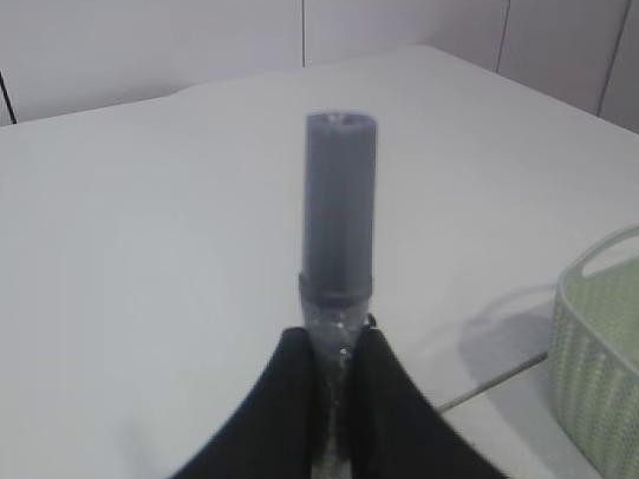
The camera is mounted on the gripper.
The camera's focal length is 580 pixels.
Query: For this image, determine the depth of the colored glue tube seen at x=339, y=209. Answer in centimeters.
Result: Approx. 9.9 cm.
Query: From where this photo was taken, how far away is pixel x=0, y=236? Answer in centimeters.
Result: Approx. 50.2 cm.
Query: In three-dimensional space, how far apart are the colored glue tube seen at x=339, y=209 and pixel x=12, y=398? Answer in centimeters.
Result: Approx. 34.4 cm.
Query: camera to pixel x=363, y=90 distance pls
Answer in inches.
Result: Approx. 30.3 in.
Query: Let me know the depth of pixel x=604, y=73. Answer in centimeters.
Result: Approx. 116.5 cm.
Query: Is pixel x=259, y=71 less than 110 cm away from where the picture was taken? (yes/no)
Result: Yes.
